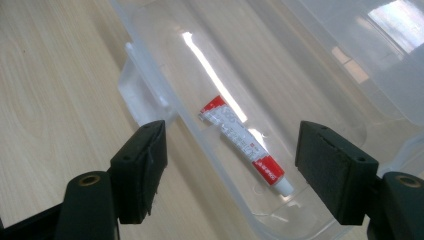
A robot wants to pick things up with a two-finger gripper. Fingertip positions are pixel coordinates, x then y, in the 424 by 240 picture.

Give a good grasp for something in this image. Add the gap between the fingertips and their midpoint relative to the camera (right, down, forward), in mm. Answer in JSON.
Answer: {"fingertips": [[228, 154], [256, 127]], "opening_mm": 44, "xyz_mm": [34, 24, 244]}

